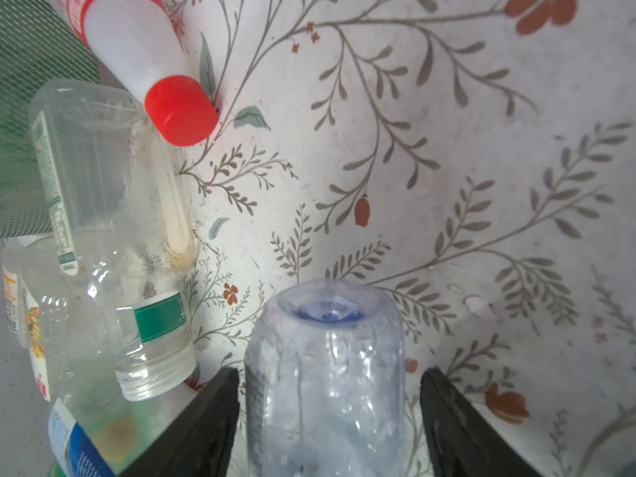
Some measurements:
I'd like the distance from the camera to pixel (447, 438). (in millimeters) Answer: 75 millimeters
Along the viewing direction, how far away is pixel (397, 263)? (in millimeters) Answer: 104 millimeters
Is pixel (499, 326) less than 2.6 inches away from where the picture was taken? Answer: no
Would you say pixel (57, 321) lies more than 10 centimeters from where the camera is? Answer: yes
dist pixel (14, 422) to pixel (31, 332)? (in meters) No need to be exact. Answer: 0.63 meters
